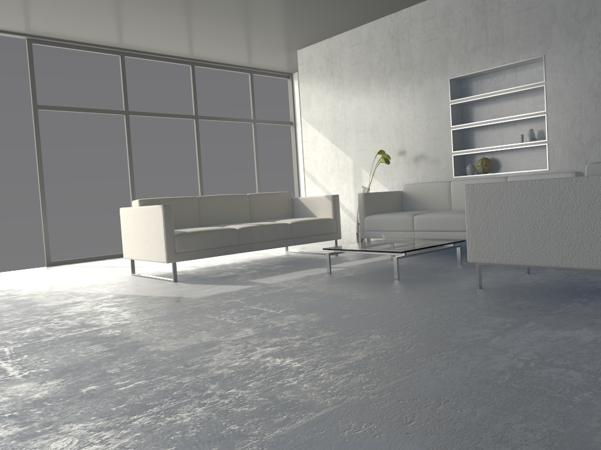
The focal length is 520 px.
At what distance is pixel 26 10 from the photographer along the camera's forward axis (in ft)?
16.0

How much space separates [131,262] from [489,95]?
11.8 ft

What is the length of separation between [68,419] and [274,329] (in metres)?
1.02

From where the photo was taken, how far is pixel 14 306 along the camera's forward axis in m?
3.31

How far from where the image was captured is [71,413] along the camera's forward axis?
148 centimetres

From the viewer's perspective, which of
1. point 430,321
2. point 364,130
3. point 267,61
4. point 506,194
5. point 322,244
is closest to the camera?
point 430,321

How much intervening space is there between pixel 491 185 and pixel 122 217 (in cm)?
302

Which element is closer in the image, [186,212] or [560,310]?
[560,310]

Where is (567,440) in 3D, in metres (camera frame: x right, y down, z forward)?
(0.59, 0.48, 1.15)

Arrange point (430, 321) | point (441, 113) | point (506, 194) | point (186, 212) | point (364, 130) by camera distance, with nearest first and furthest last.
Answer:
point (430, 321) < point (506, 194) < point (186, 212) < point (441, 113) < point (364, 130)

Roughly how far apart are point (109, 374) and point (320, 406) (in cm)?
82

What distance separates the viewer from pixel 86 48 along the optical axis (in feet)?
19.6

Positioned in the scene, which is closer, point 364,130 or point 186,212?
point 186,212

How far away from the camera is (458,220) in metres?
4.25

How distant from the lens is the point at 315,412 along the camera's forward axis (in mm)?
1384

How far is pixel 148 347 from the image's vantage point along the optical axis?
214 cm

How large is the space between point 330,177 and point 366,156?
645 mm

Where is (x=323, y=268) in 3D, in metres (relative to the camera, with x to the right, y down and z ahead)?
(0.18, 0.35, 4.22)

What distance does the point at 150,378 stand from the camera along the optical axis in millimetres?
1750

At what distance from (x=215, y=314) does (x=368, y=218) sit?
8.47 ft

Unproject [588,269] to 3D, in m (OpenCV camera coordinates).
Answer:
(1.35, 0.21, 2.44)

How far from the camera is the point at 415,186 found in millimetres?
5264

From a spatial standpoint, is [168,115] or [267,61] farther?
[267,61]
